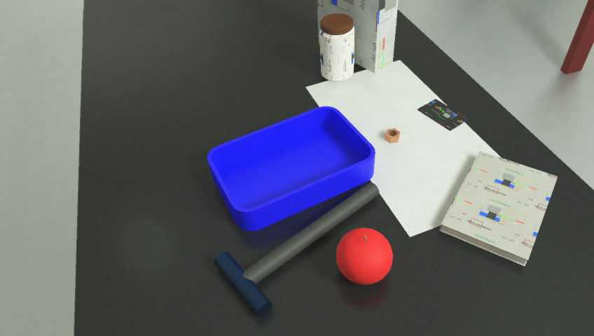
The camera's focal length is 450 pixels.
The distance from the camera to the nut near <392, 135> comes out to 86.1 cm.
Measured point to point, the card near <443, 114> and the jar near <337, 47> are 25.2 cm apart.
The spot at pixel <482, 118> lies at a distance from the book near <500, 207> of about 23.8 cm.
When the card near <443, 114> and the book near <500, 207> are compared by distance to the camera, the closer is the book.
